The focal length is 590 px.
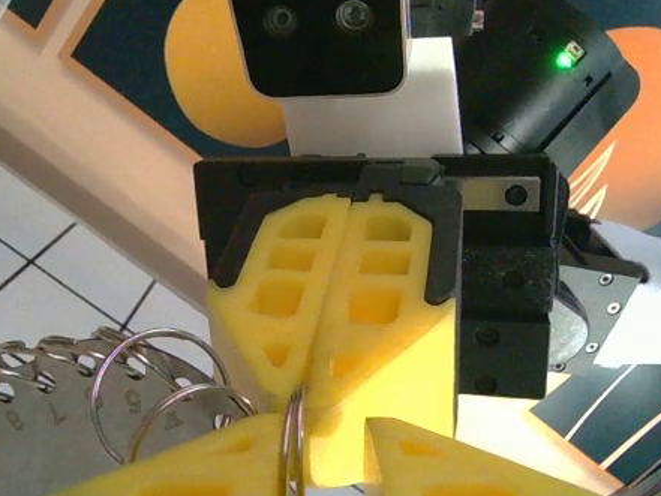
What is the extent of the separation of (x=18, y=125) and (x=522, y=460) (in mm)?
765

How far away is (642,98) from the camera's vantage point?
24.20 inches

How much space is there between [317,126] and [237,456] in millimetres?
110

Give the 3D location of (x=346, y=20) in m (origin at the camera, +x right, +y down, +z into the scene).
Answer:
(0.004, -0.055, 0.141)

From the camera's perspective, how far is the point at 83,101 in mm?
638

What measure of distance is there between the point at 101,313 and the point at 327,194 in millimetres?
449

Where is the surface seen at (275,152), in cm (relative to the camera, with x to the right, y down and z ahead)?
(-6.2, -10.7, 65.7)

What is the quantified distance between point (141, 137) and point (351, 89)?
0.552 metres

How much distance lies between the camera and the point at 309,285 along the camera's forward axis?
0.119 metres

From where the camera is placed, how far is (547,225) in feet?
0.541

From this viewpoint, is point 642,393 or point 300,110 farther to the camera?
point 642,393

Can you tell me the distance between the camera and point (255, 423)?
0.086 m

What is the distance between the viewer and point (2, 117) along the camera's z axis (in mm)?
649

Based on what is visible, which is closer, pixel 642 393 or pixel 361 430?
pixel 361 430

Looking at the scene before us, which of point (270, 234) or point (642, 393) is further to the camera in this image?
point (642, 393)

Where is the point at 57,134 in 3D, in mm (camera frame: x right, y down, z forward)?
(-307, -128, 654)

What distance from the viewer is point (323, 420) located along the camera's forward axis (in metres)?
0.096

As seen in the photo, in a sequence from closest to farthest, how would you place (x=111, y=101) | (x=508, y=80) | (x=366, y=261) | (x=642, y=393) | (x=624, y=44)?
(x=366, y=261), (x=508, y=80), (x=624, y=44), (x=111, y=101), (x=642, y=393)

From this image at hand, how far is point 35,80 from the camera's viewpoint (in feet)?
2.067

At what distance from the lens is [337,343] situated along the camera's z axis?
0.106m

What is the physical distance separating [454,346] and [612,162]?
2.012 ft

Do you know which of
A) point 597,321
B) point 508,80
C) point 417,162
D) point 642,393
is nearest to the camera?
point 417,162

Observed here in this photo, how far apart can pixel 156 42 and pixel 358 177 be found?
1.731 ft
